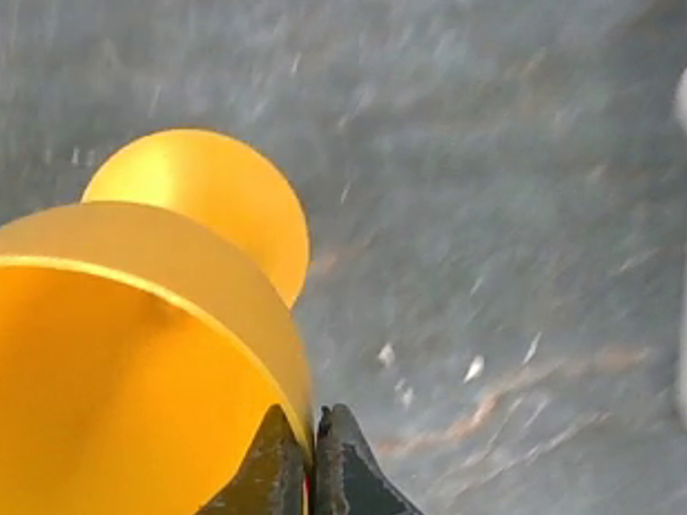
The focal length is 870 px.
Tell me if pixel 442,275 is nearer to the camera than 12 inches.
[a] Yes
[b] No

[b]

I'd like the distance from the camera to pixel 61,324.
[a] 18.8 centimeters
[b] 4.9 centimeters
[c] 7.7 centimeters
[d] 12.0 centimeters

[a]

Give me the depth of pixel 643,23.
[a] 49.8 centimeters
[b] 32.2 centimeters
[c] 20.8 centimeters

[a]

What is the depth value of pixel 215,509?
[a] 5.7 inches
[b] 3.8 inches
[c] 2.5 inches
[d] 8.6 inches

[b]

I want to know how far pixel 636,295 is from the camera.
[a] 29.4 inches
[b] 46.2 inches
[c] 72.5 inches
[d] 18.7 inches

[d]

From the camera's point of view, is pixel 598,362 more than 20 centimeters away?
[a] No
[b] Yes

[b]

